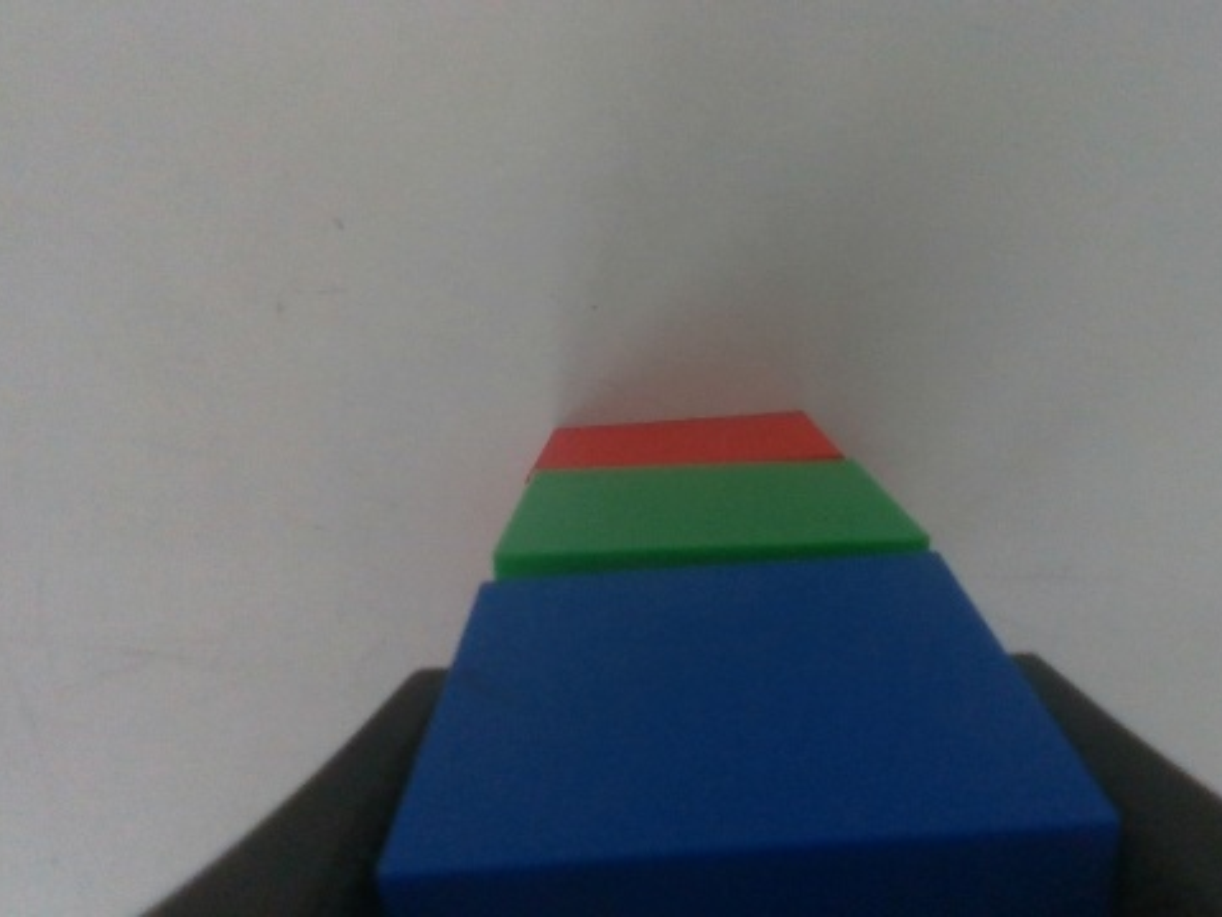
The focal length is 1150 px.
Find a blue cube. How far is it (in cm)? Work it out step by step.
Pixel: (747, 737)
Edge pixels: (426, 734), (1060, 734)
Span in the image = 1060 - 426 = 634 px
Real span ≈ 5.5 cm
Depth = focal length · real span / span in the image = 1150 · 5.5 / 634 = 10.0 cm
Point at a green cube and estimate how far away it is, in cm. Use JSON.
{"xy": [686, 513], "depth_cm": 16.9}
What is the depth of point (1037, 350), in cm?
23.4
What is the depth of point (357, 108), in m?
0.213
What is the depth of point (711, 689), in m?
0.114
